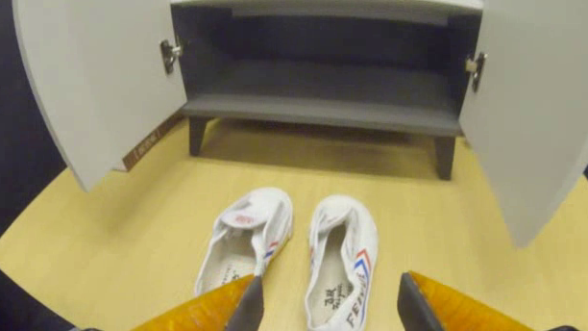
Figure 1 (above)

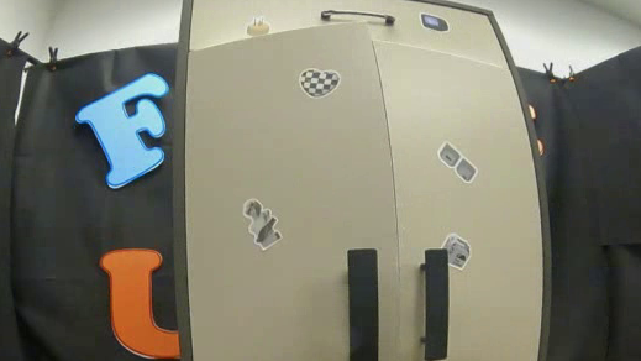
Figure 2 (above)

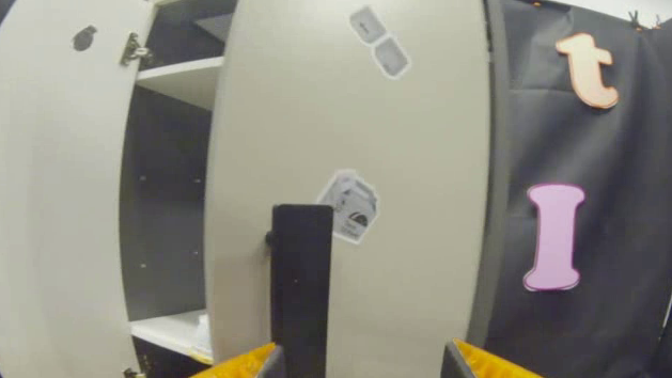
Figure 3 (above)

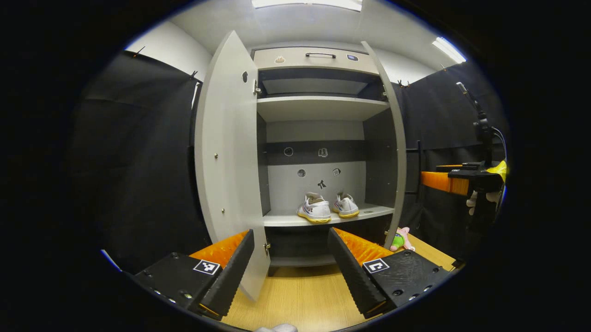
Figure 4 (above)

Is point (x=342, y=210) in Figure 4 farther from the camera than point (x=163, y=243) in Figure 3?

no

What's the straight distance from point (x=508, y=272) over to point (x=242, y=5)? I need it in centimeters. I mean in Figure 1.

69.1

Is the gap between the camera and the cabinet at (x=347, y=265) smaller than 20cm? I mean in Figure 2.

no

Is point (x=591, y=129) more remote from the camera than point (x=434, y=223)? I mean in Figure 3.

yes

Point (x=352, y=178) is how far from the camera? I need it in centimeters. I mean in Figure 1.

50.3

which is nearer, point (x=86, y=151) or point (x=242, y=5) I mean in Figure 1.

point (x=86, y=151)

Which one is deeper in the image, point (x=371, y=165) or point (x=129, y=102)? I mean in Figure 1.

point (x=371, y=165)

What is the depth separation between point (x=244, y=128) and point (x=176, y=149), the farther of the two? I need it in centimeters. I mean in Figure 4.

35.4

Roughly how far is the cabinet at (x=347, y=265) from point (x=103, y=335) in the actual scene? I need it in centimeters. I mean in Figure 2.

74.2

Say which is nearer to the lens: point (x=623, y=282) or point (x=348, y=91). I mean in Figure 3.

point (x=348, y=91)

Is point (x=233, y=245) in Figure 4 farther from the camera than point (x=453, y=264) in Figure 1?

no

